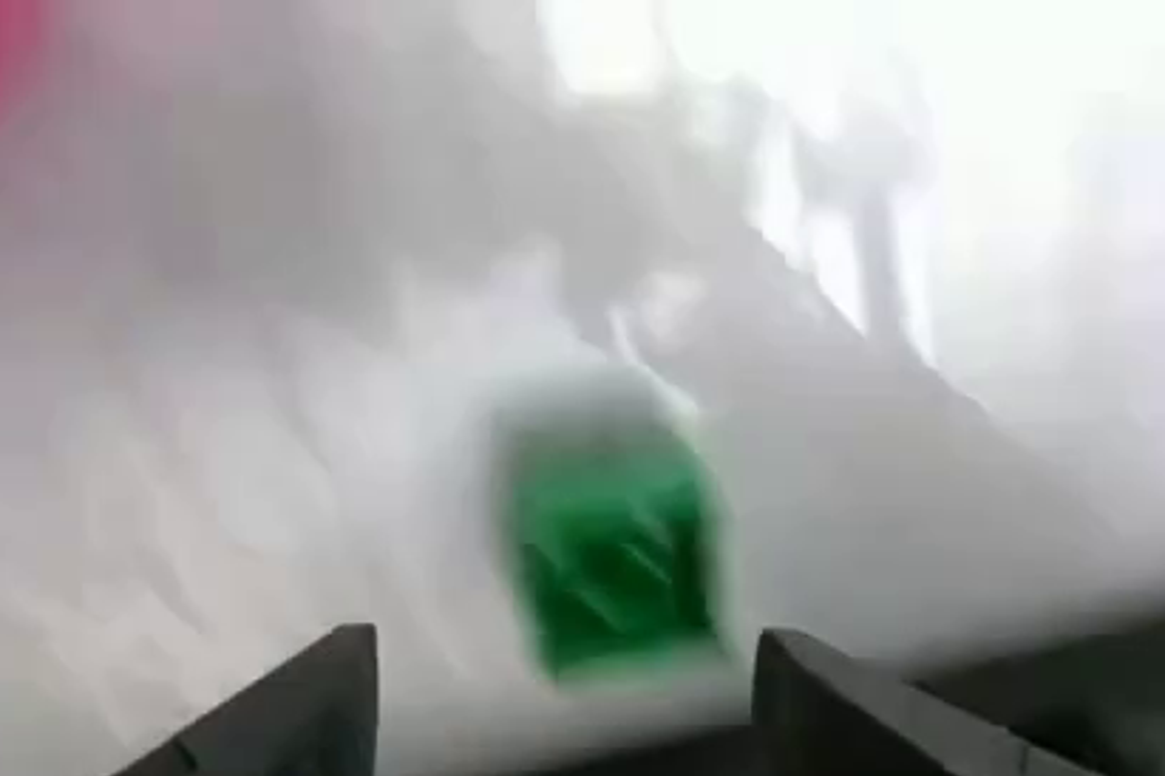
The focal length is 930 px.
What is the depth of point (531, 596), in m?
0.166
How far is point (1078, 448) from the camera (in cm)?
17.6
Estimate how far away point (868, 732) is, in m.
0.086
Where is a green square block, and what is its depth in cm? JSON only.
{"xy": [608, 499], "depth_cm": 15.7}
